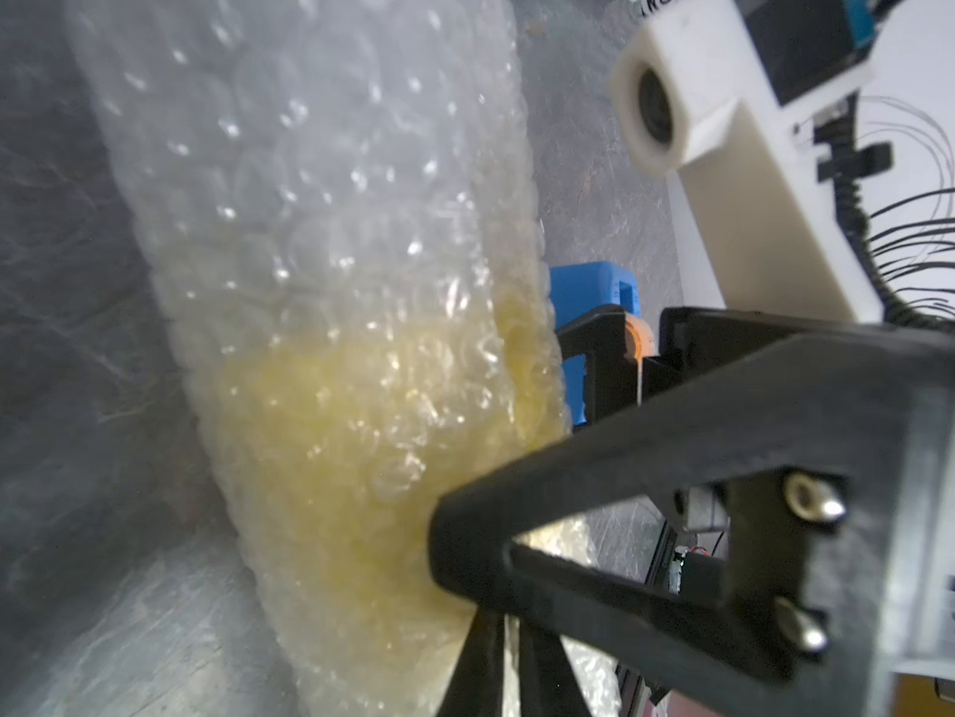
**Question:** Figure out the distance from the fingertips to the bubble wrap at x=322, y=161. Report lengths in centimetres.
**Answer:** 9.0

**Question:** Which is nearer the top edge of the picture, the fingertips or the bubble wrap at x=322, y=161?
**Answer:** the bubble wrap at x=322, y=161

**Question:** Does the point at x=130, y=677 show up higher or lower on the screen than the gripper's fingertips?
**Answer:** lower

